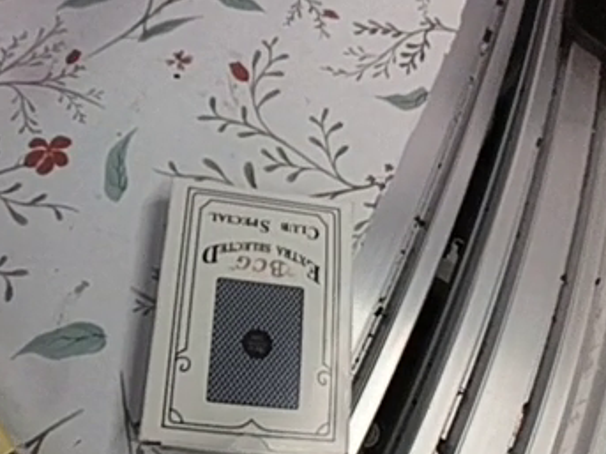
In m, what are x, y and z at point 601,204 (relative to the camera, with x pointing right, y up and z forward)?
(0.148, 0.013, 0.274)

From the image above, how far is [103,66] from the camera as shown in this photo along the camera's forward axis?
23.3cm

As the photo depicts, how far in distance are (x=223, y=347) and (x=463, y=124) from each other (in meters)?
0.16

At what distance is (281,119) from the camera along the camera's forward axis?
0.24 m

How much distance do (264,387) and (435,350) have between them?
78 mm

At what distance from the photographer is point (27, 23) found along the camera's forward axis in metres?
0.23

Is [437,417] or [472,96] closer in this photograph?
[437,417]

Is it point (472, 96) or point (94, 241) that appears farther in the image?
point (472, 96)

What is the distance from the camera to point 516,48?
30.7cm

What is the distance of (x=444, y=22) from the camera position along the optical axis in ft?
0.97

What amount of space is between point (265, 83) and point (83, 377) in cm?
14.0

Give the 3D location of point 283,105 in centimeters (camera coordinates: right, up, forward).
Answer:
(-0.8, 5.1, 24.7)

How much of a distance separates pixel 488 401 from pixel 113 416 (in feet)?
0.45

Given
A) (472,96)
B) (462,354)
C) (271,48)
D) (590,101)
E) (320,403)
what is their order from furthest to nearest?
(590,101) > (472,96) > (271,48) > (462,354) > (320,403)

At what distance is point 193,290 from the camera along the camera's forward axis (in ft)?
0.61

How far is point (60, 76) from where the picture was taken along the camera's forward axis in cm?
22.7

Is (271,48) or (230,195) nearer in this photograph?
(230,195)

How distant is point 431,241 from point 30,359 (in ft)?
0.52

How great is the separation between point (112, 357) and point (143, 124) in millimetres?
92

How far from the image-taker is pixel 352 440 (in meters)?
0.20

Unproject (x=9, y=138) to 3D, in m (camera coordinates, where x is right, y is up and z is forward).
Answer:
(-0.111, 0.035, 0.210)

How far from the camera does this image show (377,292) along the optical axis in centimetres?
22.4

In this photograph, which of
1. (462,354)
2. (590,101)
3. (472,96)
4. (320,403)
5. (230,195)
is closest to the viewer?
(320,403)
